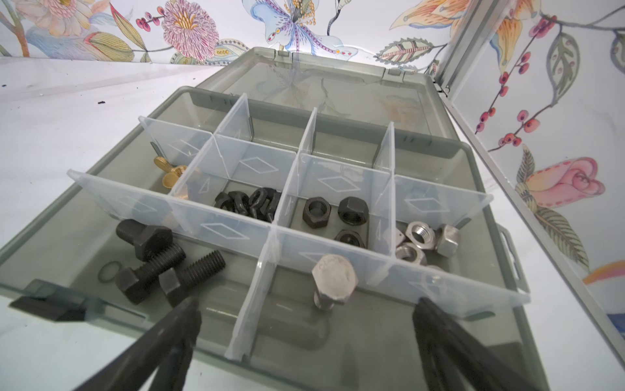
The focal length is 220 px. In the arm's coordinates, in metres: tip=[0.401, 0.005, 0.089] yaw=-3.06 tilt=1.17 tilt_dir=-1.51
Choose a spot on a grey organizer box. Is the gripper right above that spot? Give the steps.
Grey organizer box: at (246, 144)
Spot straight below the gripper: (301, 340)
Error right in the picture ≈ -0.051 m
Error up in the picture ≈ 0.118 m
Picture right, in the arm's axes = (cos(yaw), sin(yaw)) = (cos(-3.06), sin(-3.06)) = (-0.997, -0.082)
Picture up, in the arm's axes = (-sin(yaw), cos(yaw)) = (0.082, -0.997)
Move = error right * picture right + error up * picture up = -0.051 * (-0.997, -0.082) + 0.118 * (0.082, -0.997) = (0.061, -0.113) m
Target = tip + move = (0.401, 0.005) + (0.061, -0.113) = (0.462, -0.108) m
Distance to move = sqrt(0.061^2 + (-0.113)^2) = 0.128 m
Lined up (within 0.02 m)? 0.128 >= 0.02, so no
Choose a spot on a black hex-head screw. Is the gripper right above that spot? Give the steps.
Black hex-head screw: at (176, 282)
Spot straight below the gripper: (301, 340)
Error right in the picture ≈ -0.084 m
Error up in the picture ≈ 0.026 m
Picture right, in the arm's axes = (cos(yaw), sin(yaw)) = (cos(-3.06), sin(-3.06)) = (-0.997, -0.082)
Picture up, in the arm's axes = (-sin(yaw), cos(yaw)) = (0.082, -0.997)
Move = error right * picture right + error up * picture up = -0.084 * (-0.997, -0.082) + 0.026 * (0.082, -0.997) = (0.086, -0.019) m
Target = tip + move = (0.401, 0.005) + (0.086, -0.019) = (0.487, -0.014) m
Distance to move = sqrt(0.086^2 + (-0.019)^2) = 0.088 m
Lined up (within 0.02 m)? 0.088 >= 0.02, so no
